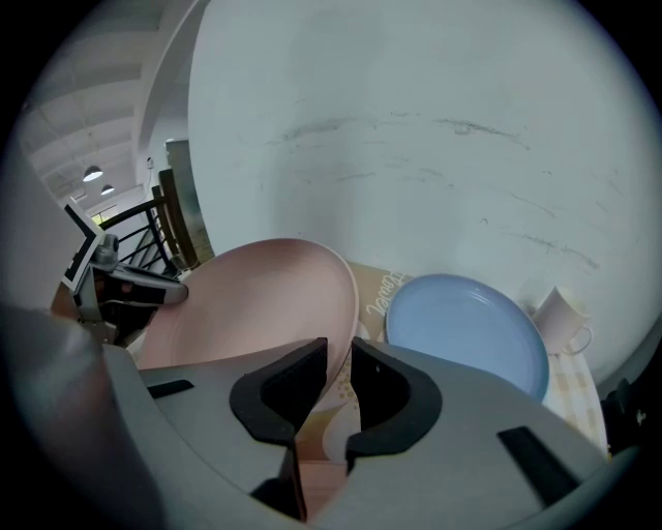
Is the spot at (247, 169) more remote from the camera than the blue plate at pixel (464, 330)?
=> Yes.
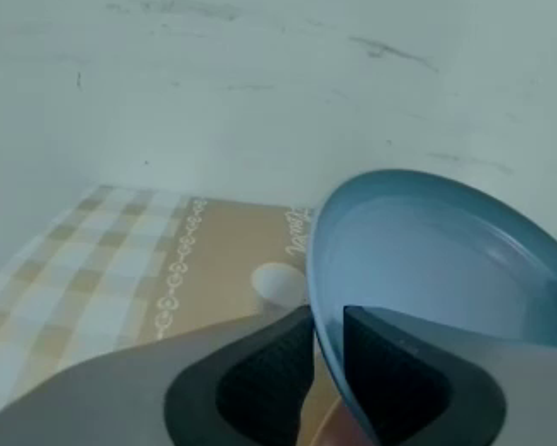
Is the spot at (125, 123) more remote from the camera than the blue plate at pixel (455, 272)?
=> Yes.
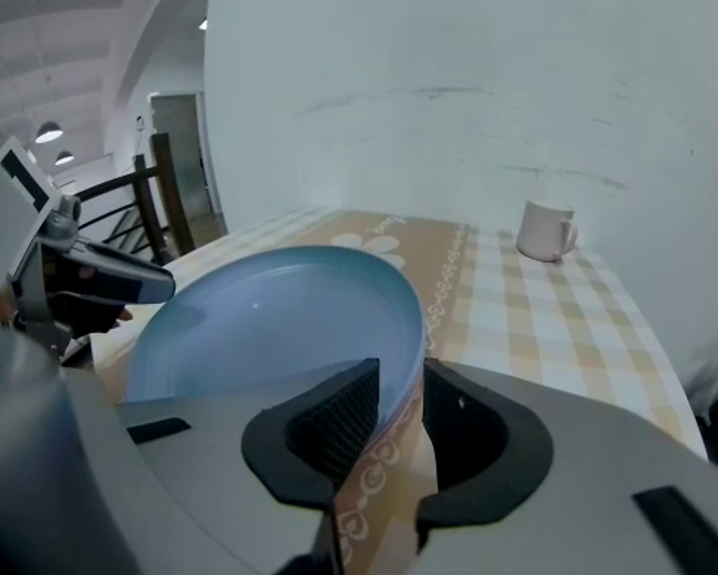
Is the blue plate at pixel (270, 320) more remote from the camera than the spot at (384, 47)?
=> No.
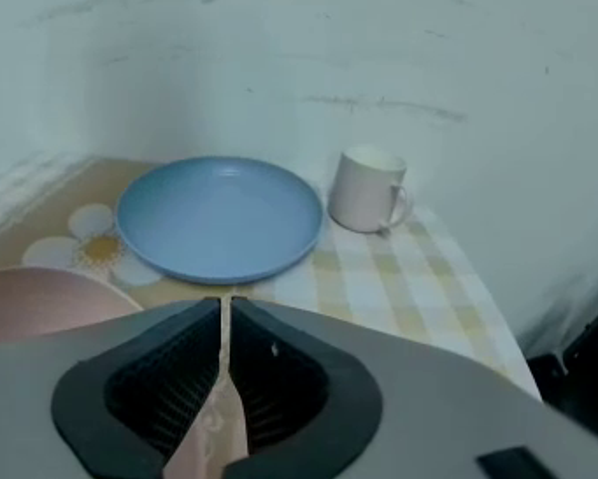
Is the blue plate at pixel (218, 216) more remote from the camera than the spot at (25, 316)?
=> Yes.
